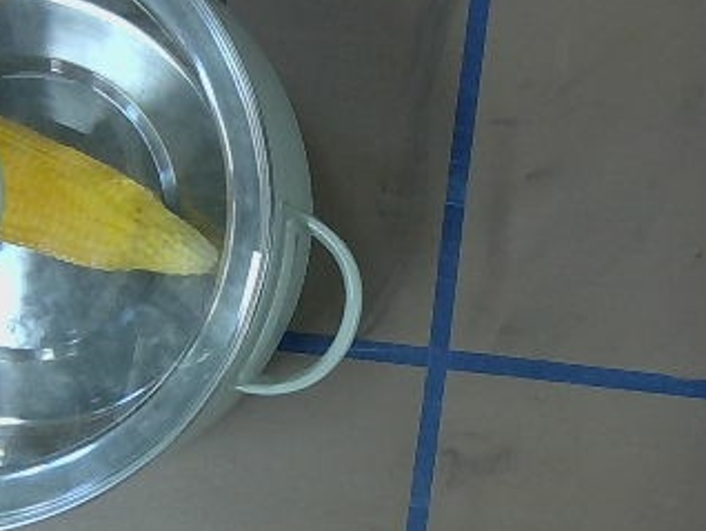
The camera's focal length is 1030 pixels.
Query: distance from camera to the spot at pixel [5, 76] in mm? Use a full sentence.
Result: Looking through the camera, the spot at pixel [5, 76] is about 456 millimeters away.
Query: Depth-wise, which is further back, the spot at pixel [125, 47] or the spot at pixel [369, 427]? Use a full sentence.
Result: Comparing the spot at pixel [125, 47] with the spot at pixel [369, 427], the object at greater depth is the spot at pixel [369, 427].
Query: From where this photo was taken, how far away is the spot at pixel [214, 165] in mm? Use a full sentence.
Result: The photo places the spot at pixel [214, 165] at a depth of 420 millimeters.
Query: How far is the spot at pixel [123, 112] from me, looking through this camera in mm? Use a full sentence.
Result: The camera sees the spot at pixel [123, 112] at a depth of 451 millimeters.
